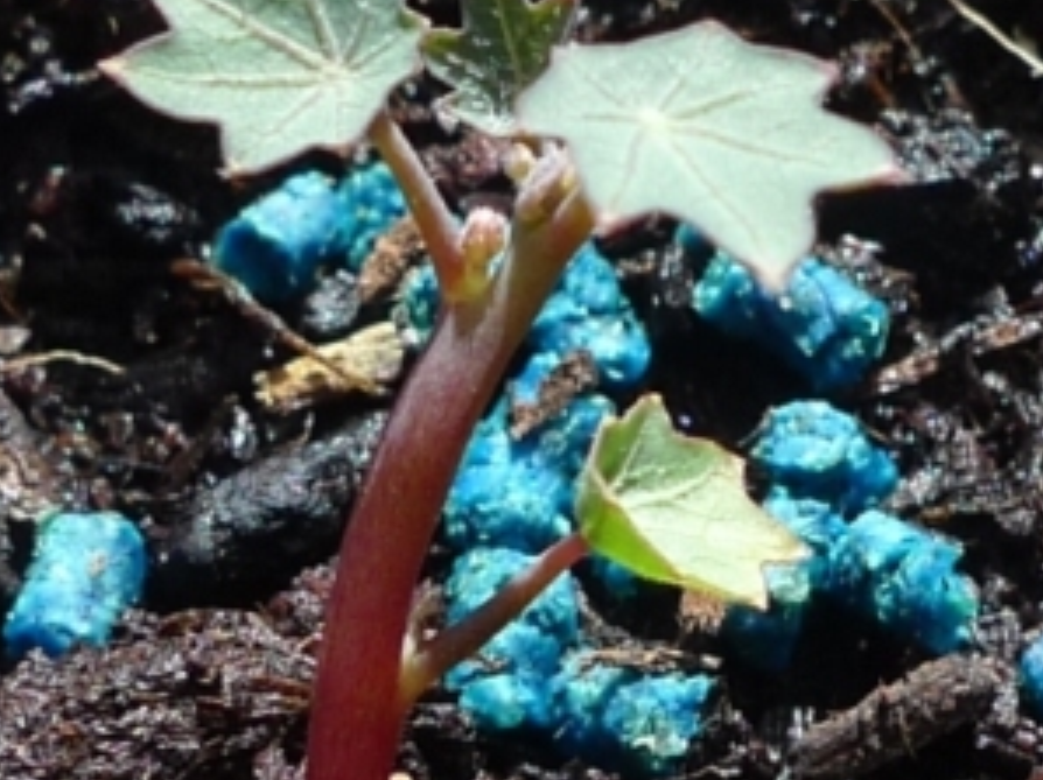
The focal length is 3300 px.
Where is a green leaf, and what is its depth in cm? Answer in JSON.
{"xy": [705, 138], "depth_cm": 14.6}
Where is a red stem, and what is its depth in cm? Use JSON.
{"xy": [393, 585], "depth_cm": 15.8}
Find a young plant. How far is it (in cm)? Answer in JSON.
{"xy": [495, 281], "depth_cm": 15.5}
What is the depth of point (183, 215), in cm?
21.1
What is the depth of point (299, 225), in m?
0.21
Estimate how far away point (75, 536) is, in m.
0.19
